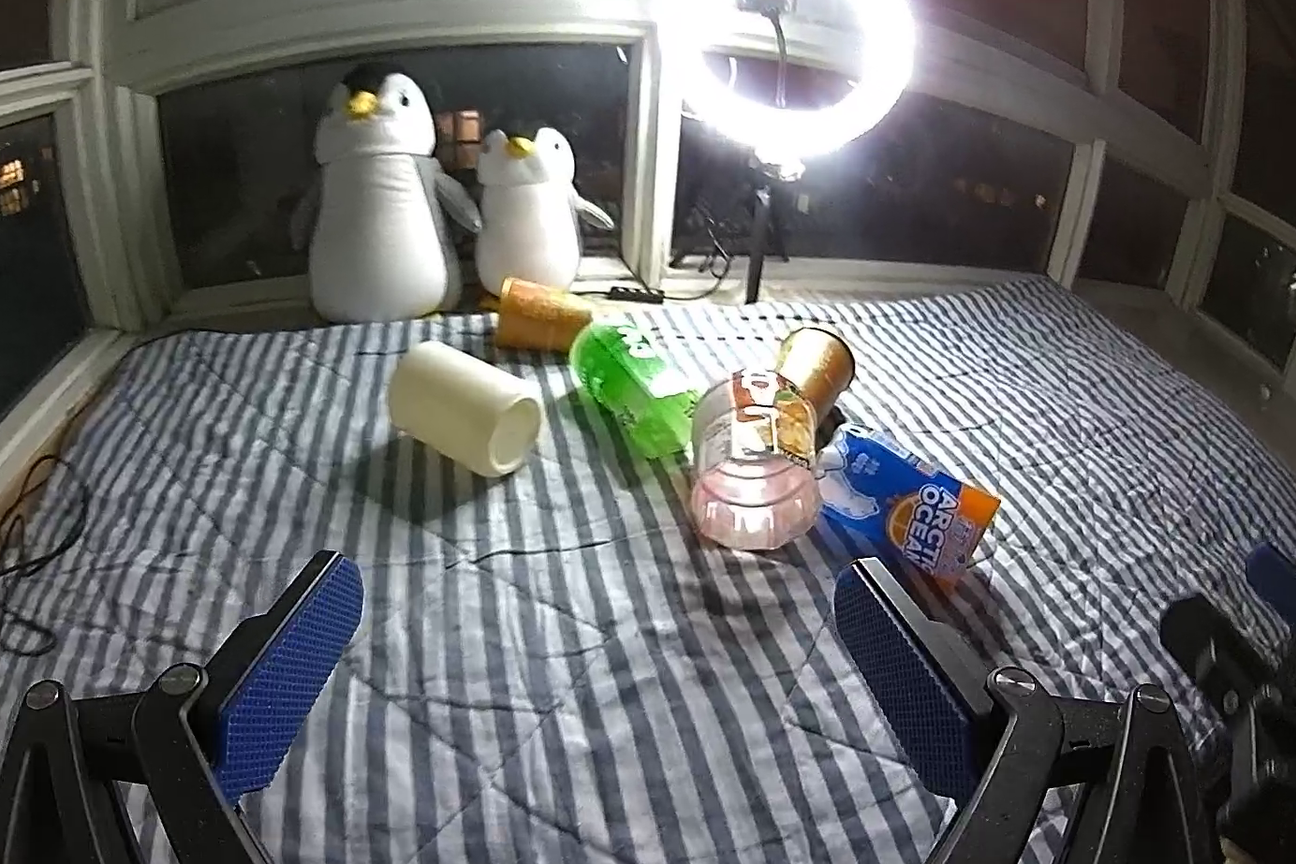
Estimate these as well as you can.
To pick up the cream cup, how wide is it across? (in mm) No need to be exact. About 73 millimeters
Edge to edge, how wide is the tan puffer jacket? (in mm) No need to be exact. Not found
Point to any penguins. (528, 229)
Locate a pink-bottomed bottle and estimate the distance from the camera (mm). (749, 467), 322 millimeters
